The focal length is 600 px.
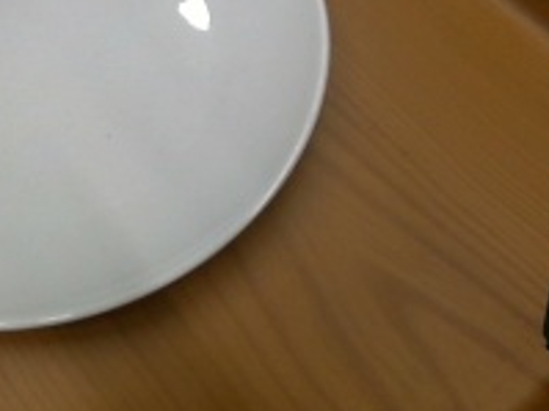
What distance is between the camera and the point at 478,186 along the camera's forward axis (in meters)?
0.207

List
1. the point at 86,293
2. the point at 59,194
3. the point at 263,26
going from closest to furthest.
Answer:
1. the point at 86,293
2. the point at 59,194
3. the point at 263,26

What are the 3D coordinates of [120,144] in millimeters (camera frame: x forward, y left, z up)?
(202, 54, 21)

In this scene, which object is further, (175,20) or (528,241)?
(175,20)

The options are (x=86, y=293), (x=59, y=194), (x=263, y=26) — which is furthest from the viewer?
(x=263, y=26)

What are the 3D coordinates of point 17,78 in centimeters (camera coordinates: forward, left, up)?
(21.0, 9.5, 4.7)

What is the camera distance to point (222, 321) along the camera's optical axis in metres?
0.182

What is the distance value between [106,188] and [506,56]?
15.2 cm

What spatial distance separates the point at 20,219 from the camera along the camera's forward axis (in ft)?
0.620

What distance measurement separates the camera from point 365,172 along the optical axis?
206 mm

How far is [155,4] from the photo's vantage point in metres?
0.225

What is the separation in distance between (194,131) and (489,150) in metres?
0.100

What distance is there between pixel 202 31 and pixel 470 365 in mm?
144

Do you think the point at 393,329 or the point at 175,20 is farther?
the point at 175,20

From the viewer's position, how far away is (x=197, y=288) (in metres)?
0.185

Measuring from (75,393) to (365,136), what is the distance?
0.412 ft

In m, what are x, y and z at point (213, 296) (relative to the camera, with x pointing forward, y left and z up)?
(0.185, 0.019, -0.028)

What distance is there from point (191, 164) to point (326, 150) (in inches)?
1.83

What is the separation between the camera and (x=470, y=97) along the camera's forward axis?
221 mm

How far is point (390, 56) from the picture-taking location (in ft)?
0.739

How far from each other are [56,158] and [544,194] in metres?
0.163

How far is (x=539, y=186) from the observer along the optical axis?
0.683 ft

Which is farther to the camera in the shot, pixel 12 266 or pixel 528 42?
pixel 528 42
